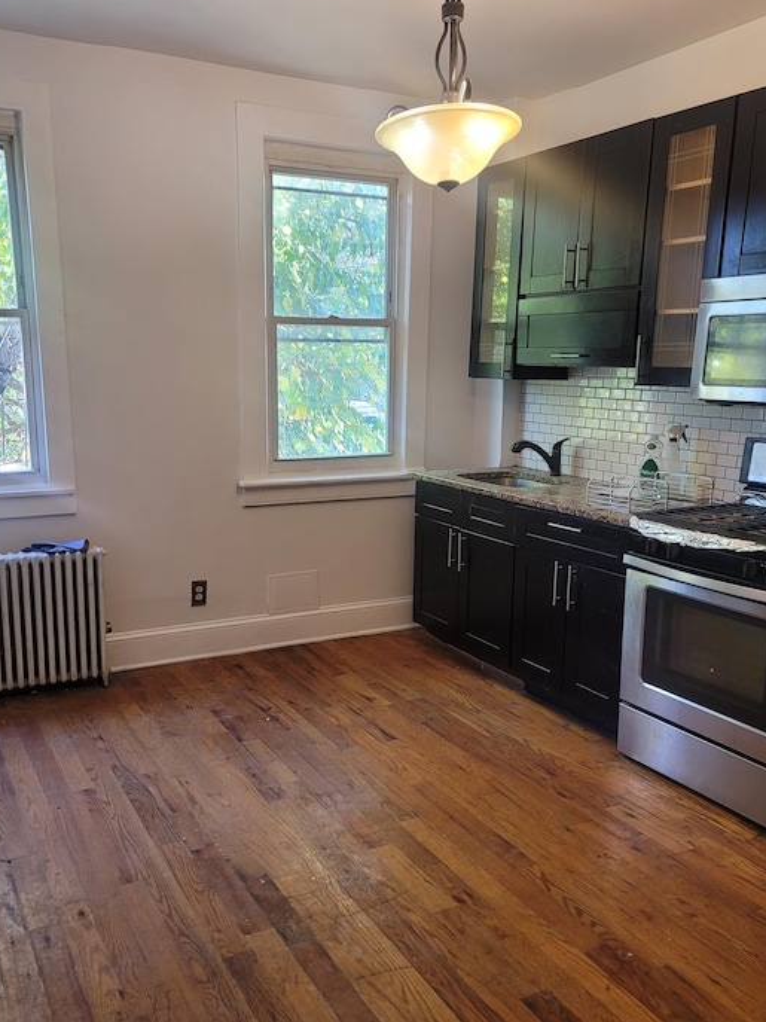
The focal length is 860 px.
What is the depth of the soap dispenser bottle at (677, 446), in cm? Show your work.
Endpoints: (678, 424), (673, 475)
Actual size ≈ 22.1 cm
Apparent size = √((678 − 673)² + (475 − 424)²) = 51 px
Depth = focal length × actual size ÷ apparent size = 860 × 22.1 ÷ 51 = 372.7 cm
